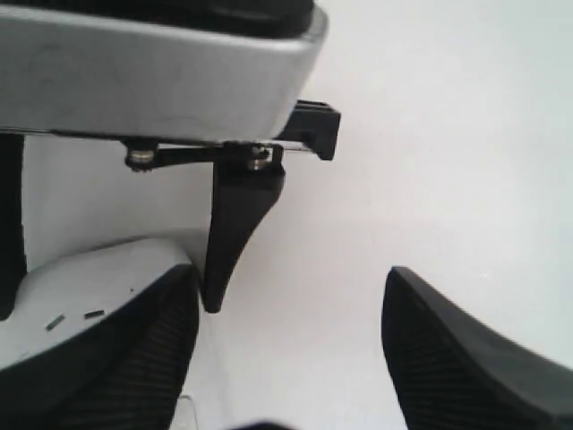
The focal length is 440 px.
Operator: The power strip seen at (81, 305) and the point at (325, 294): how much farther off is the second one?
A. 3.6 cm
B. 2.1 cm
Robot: A. 3.6 cm
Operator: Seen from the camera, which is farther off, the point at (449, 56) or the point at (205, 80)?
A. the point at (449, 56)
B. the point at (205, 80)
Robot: A. the point at (449, 56)
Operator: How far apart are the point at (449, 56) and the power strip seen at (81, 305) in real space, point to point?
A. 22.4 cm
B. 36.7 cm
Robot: A. 22.4 cm
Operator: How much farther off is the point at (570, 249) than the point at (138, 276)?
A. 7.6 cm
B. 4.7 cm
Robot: B. 4.7 cm
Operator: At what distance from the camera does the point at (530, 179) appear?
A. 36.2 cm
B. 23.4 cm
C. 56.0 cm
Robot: B. 23.4 cm
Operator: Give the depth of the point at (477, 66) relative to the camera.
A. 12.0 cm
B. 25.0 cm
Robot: B. 25.0 cm
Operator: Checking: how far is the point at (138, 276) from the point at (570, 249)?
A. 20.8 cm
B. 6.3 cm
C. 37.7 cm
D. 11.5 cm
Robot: A. 20.8 cm
